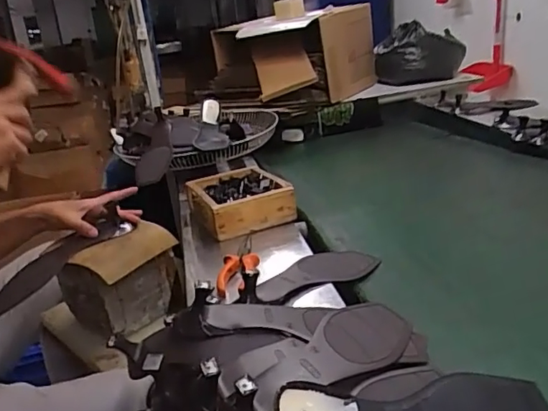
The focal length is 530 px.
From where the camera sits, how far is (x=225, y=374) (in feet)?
1.63

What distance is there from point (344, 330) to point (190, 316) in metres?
0.16

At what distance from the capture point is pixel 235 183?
1.01 metres

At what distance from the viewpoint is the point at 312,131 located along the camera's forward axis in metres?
1.74

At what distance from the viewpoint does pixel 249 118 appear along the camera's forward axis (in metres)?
1.53

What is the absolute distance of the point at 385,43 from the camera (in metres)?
2.08

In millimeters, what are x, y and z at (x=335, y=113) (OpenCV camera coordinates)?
(200, -300, 1745)

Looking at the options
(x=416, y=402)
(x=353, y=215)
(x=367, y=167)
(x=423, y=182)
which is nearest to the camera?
(x=416, y=402)

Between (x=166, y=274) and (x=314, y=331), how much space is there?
0.41 m

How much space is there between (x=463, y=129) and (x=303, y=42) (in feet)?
1.99

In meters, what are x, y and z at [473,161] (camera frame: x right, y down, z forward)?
(0.427, -0.095, 1.165)

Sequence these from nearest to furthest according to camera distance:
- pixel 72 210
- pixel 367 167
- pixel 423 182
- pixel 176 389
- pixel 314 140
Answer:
pixel 176 389, pixel 72 210, pixel 423 182, pixel 367 167, pixel 314 140

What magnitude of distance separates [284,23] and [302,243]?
44.73 inches

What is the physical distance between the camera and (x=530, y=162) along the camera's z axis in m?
1.13

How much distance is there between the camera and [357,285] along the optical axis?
73.5cm

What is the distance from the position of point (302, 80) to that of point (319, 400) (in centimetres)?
126.2

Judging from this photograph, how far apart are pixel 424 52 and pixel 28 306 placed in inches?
60.90

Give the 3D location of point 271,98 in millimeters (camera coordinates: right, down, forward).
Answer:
(-10, -328, 1626)

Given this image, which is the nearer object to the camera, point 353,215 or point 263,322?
point 263,322

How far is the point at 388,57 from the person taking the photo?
193.4 cm

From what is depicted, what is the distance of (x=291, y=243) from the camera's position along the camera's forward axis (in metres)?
0.87

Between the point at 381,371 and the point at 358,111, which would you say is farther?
the point at 358,111

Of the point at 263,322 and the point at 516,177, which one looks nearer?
the point at 263,322
